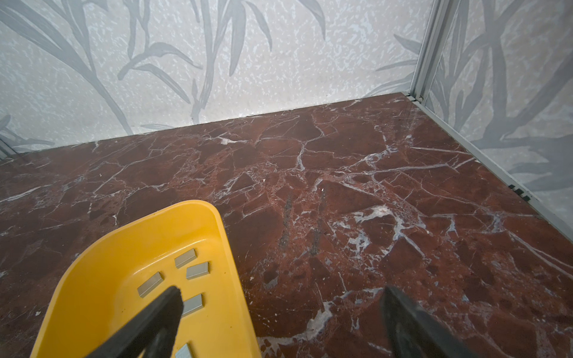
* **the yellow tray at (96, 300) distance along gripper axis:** 0.082 m
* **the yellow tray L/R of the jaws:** left
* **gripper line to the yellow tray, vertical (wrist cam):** 0.122 m down
